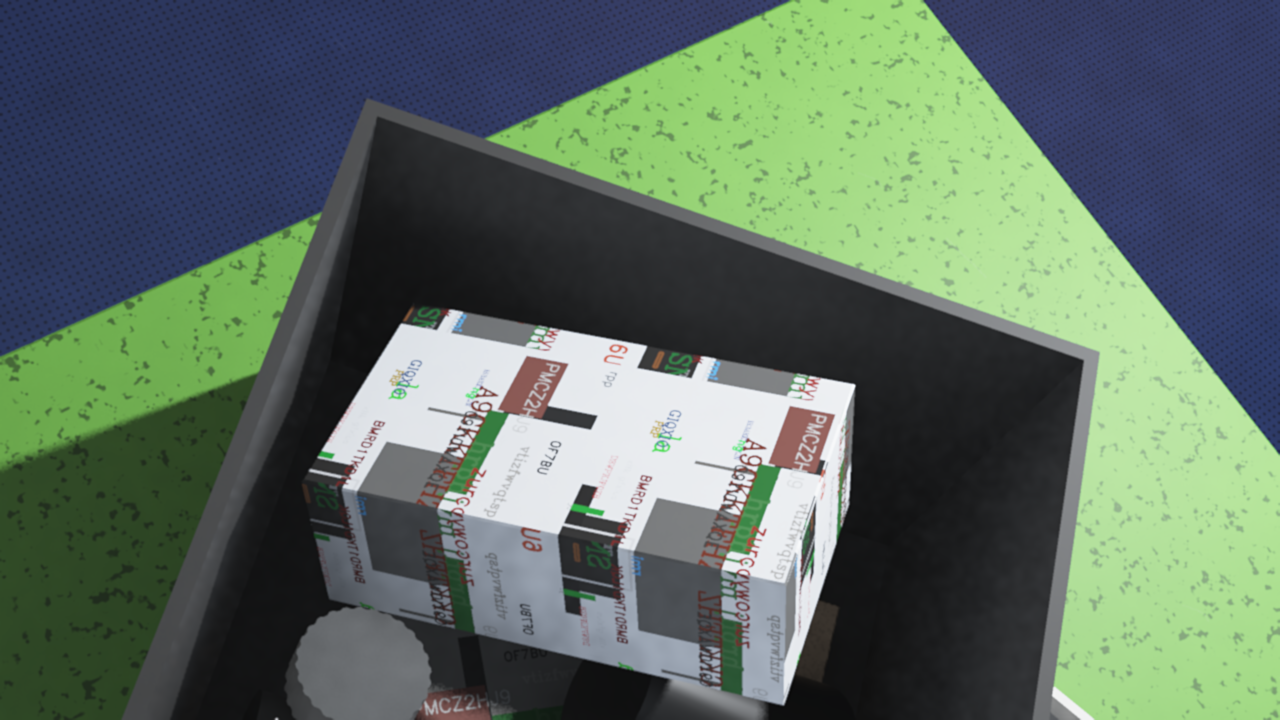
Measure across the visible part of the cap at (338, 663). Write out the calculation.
Physical size ≈ 5.1 cm
Edges: (289, 663), (427, 663)
Apparent size = 427 − 289 = 138 px
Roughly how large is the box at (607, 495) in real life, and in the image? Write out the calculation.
Physical size ≈ 18.9 cm
Edges: (333, 431), (833, 548)
Apparent size = √((833 − 333)² + (548 − 431)²) = 514 px
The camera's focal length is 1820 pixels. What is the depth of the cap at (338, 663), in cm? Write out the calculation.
Depth = focal length × physical size ÷ apparent size = 1820 × 5.1 ÷ 138 = 67.3 cm
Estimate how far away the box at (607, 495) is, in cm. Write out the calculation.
Depth = focal length × physical size ÷ apparent size = 1820 × 18.9 ÷ 514 = 66.9 cm
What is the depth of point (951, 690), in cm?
73.5
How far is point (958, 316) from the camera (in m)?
0.704
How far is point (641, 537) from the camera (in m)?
0.619
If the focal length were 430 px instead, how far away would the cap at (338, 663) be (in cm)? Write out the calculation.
Depth = focal length × physical size ÷ apparent size = 430 × 5.1 ÷ 138 = 15.9 cm
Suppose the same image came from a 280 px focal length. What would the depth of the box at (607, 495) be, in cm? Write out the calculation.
Depth = focal length × physical size ÷ apparent size = 280 × 18.9 ÷ 514 = 10.3 cm
